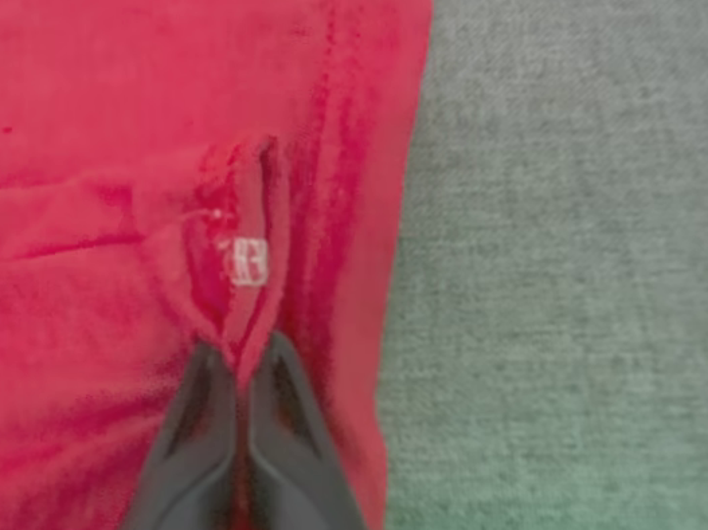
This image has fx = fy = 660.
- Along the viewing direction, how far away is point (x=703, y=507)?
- 10.7 cm
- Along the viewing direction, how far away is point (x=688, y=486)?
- 10.8 cm
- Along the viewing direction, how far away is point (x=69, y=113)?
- 13.2 cm
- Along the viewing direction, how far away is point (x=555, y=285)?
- 11.8 cm
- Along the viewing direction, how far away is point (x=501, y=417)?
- 11.1 cm
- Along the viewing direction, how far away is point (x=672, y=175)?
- 12.4 cm
